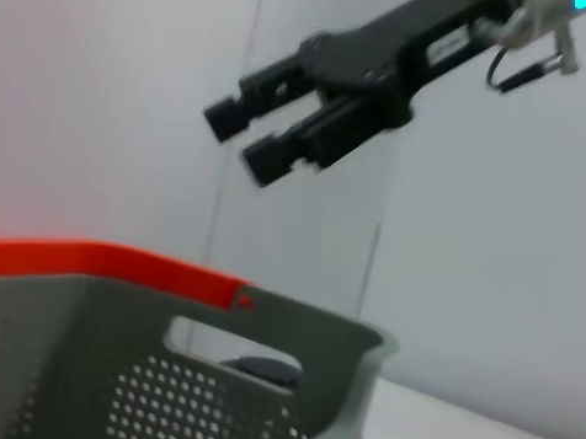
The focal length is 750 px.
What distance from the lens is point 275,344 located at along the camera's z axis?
494 millimetres

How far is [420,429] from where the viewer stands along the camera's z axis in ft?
2.724

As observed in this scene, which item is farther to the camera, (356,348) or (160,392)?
(160,392)

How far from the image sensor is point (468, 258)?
95.4cm

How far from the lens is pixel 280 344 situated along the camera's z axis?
0.493 m

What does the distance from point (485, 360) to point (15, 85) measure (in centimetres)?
67.6

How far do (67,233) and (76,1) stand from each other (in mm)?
157

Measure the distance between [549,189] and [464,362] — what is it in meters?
0.242

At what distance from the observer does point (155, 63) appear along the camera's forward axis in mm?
578

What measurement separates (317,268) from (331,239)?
0.043 meters

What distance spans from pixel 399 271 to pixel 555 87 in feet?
0.986

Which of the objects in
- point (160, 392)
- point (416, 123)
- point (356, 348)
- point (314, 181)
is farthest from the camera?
point (416, 123)

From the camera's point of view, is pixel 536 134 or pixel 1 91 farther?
pixel 536 134

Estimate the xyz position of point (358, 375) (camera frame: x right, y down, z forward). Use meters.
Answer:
(0.034, 0.081, 0.383)

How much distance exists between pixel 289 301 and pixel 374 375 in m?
0.112

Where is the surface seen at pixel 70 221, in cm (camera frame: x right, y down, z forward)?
(-15.8, 0.2, 54.1)

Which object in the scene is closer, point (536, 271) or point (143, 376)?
point (143, 376)

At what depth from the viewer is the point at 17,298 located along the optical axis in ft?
1.619

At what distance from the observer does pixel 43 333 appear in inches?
20.36

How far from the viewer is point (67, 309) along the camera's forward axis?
527 millimetres

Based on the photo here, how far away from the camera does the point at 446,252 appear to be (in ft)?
3.175

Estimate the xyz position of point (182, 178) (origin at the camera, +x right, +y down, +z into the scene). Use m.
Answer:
(-0.093, -0.034, 0.637)

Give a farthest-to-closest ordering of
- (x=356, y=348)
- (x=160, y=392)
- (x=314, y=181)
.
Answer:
1. (x=314, y=181)
2. (x=160, y=392)
3. (x=356, y=348)
